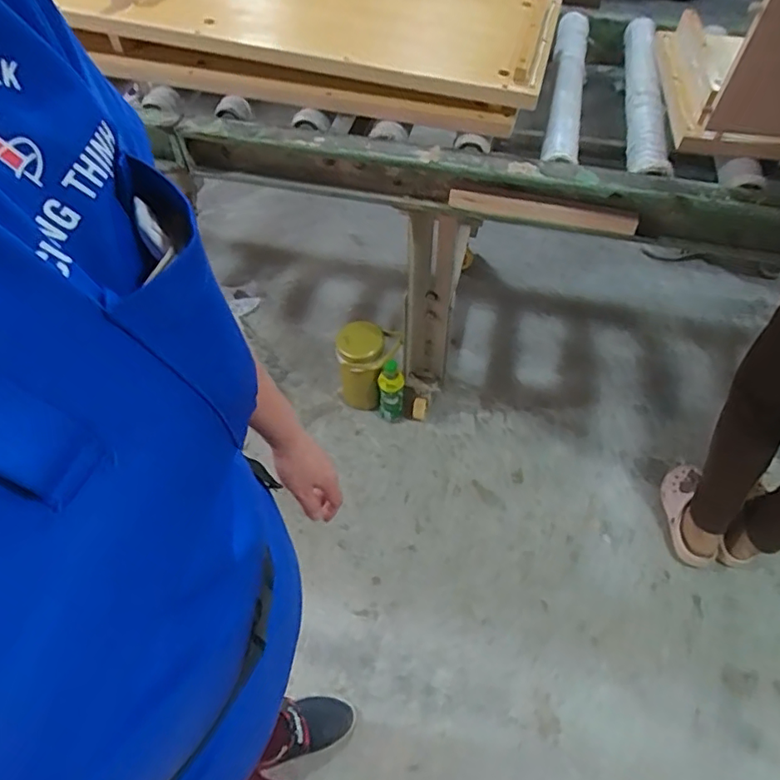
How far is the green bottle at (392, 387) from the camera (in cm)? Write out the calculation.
Opposite edges: (390, 359), (390, 422)
Real size: about 16.2 cm
Size in the image = 422 - 359 = 63 px
Focal length: about 570 px
Depth = focal length * real size / size in the image = 570 * 16.2 / 63 = 146.6 cm
